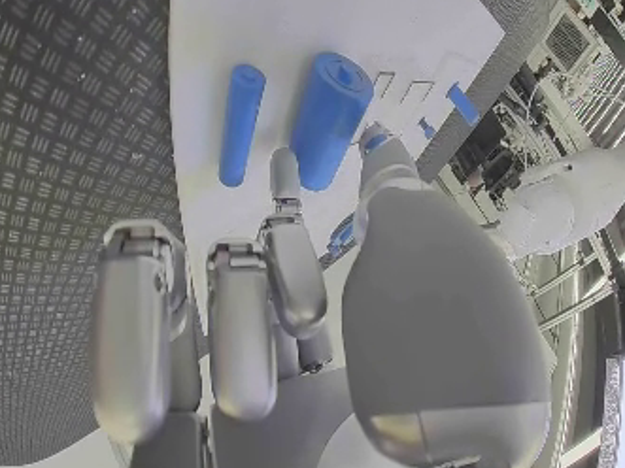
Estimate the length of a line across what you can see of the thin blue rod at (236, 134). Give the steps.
Real span ≈ 4.9 cm
Opposite edges: (226, 186), (250, 67)
Span in the image = √((250 − 226)² + (186 − 67)²) = 121 px
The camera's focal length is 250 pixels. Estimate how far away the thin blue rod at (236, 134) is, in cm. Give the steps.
Distance from the camera = focal length × real span / span in the image = 250 × 4.9 / 121 = 10.1 cm
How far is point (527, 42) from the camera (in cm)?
40.7
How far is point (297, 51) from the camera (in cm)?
11.2
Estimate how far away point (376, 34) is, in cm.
13.7
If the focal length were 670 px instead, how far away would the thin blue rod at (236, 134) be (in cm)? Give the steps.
Distance from the camera = focal length × real span / span in the image = 670 × 4.9 / 121 = 27.1 cm
